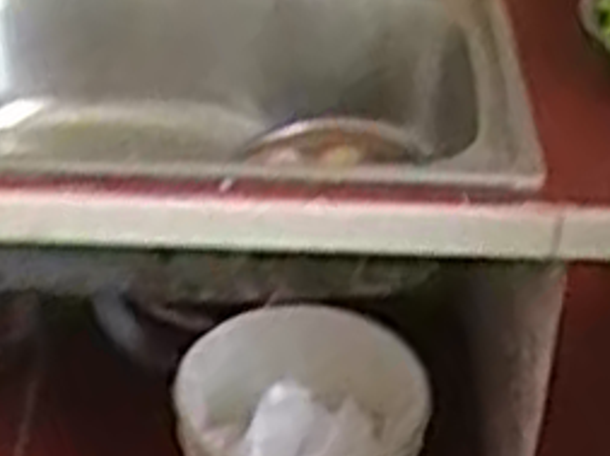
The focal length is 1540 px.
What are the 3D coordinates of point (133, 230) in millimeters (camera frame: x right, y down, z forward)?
(-141, 2, 1260)

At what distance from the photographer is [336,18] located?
158.5cm

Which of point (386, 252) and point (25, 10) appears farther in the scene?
point (25, 10)

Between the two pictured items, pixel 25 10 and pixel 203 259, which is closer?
pixel 203 259

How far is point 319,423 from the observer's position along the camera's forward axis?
1.515 metres

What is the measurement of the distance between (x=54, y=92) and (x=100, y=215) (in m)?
0.348

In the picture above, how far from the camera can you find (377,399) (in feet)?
5.058

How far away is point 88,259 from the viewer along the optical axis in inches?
51.85

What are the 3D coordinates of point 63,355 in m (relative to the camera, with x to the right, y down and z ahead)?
(-0.254, 0.135, 1.606)

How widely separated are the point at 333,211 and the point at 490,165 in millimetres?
143

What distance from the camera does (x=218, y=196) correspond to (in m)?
1.249

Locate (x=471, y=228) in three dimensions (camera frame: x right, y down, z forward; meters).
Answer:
(0.135, 0.000, 1.264)

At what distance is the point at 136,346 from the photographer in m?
1.577

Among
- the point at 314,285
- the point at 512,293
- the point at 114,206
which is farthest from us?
the point at 512,293

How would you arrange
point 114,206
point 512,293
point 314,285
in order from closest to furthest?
point 114,206
point 314,285
point 512,293

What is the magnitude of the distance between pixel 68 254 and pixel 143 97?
0.304m

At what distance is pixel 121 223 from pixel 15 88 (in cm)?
42.2

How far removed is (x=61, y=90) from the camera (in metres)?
1.543

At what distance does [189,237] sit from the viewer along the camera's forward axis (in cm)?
127.6

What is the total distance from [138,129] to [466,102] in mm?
331

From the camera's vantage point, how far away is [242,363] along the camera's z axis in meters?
1.526

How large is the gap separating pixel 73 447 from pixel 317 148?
0.463 meters
